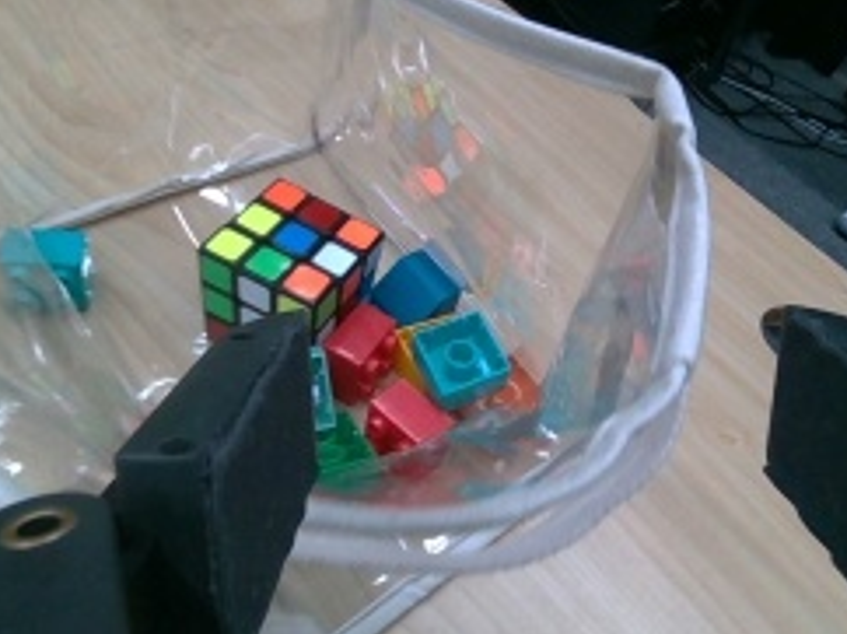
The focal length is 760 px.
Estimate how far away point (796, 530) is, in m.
0.35
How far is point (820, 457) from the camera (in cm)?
8.8
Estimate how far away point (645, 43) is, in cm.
175.1
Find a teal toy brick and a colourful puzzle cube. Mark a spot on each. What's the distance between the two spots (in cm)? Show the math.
Teal toy brick: at (460, 359), depth ≈ 32.1 cm
Colourful puzzle cube: at (292, 257), depth ≈ 31.2 cm
Difference across the image ≈ 8.0 cm
Depth difference = 32.1 − 31.2 = 0.9 cm
Straight-line distance = √(difference across the image² + depth difference²) = √(8.0² + 0.9²) = 8.1 cm
